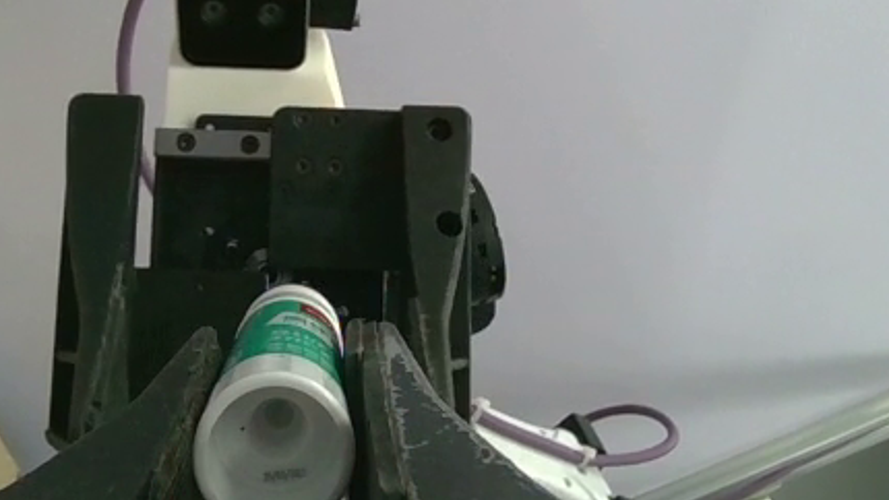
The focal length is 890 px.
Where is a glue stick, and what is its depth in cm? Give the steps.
Position in the image: (278, 428)
Edges: (205, 409), (346, 409)
Apparent size = 346 − 205 = 141 px
True size ≈ 1.7 cm
Distance = focal length × true size / apparent size = 890 × 1.7 / 141 = 10.7 cm
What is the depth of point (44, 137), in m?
0.74
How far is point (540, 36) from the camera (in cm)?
76.5
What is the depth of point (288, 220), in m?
0.27
